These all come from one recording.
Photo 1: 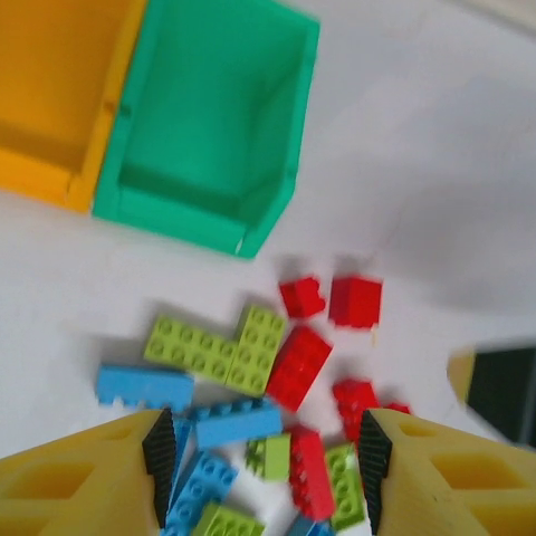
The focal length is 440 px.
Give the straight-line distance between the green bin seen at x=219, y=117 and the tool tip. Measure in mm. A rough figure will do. 321mm.
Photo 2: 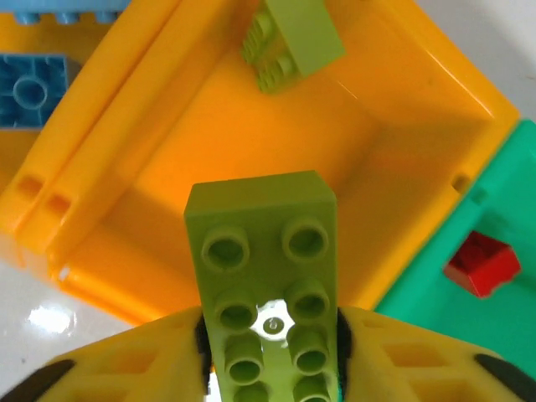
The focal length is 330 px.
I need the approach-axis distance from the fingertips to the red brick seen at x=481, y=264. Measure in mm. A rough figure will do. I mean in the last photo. 88mm.
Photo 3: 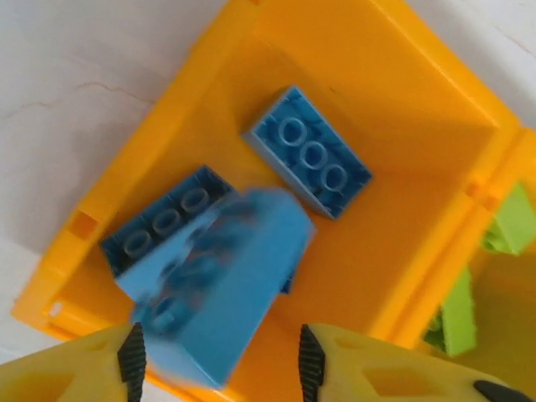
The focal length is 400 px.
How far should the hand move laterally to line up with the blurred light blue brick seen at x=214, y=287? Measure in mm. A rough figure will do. 2mm to the left.
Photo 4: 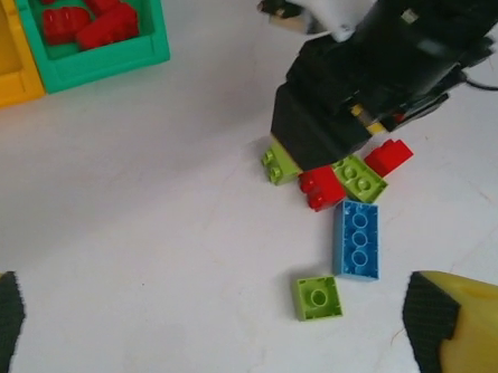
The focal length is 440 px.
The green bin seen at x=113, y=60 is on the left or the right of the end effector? Left.
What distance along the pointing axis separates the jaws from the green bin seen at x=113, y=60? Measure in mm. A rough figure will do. 328mm.
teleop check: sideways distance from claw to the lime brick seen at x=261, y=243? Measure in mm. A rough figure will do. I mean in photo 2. 3mm to the left.
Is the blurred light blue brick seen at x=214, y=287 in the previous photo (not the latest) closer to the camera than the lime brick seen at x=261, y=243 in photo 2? No.
